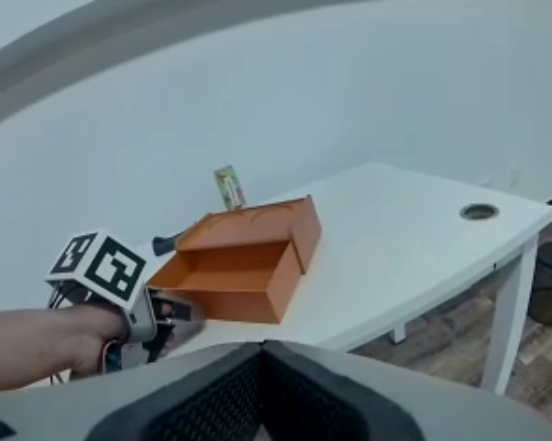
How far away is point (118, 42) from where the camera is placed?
732 millimetres

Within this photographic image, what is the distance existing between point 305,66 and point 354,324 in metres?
0.863

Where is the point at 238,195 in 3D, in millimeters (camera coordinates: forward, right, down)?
(751, -101, -68)

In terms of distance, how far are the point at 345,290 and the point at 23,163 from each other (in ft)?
3.558

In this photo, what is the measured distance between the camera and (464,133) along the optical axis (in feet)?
3.602

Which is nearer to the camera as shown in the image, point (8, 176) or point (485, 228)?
point (485, 228)

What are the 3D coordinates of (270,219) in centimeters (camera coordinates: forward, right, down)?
(50.9, -1.0, -0.2)

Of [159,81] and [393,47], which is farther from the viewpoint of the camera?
[393,47]

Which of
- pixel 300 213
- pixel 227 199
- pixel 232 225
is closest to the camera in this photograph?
pixel 300 213

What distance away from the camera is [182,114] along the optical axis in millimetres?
849

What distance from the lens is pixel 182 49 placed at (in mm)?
786

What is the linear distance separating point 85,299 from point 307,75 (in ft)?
3.016

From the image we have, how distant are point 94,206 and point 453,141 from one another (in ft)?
4.774

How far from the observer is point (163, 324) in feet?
1.013

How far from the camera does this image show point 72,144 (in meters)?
0.793

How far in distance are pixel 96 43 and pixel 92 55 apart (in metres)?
0.039

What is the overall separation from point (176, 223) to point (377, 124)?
2.691ft

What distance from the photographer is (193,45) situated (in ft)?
2.592

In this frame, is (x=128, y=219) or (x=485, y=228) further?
(x=128, y=219)

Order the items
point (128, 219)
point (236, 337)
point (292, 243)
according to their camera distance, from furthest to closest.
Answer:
point (128, 219) → point (292, 243) → point (236, 337)

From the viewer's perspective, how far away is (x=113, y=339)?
0.838 feet

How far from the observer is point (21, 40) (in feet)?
1.787

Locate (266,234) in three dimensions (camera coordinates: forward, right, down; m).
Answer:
(0.450, -0.015, 0.023)
